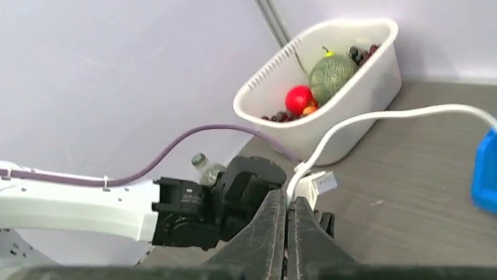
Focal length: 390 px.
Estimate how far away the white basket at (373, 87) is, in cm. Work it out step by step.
Physical size ≈ 33.0 cm
Edges: (255, 128), (397, 35)
Apparent size = sqrt((397 - 255)^2 + (128 - 35)^2) = 170 px
Distance = focal length * physical size / apparent size = 390 * 33.0 / 170 = 75.7 cm
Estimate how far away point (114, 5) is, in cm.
77.9
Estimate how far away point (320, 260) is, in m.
0.085
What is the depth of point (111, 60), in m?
0.796
